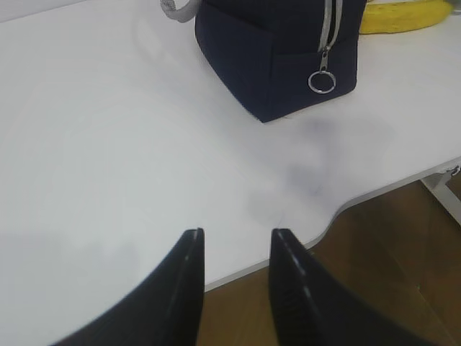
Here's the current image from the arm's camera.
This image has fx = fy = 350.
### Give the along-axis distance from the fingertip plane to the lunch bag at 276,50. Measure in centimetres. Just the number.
29.1

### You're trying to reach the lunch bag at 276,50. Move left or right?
right

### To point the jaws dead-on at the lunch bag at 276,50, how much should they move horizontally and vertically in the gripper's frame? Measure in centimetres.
right 4.4, then up 5.0

